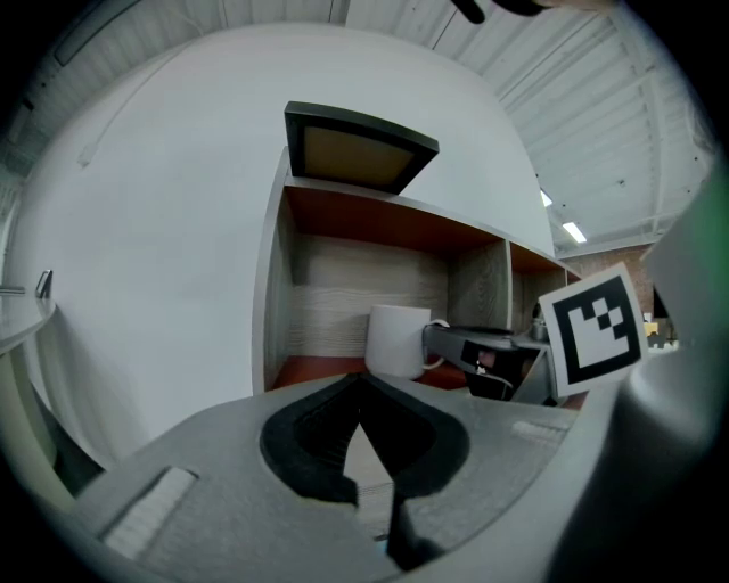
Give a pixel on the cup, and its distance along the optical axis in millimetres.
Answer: 398,341, 189 mm
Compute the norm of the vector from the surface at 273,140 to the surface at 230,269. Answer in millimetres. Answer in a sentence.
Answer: My estimate is 280 mm.
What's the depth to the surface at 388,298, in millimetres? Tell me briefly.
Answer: Estimated at 299 mm.
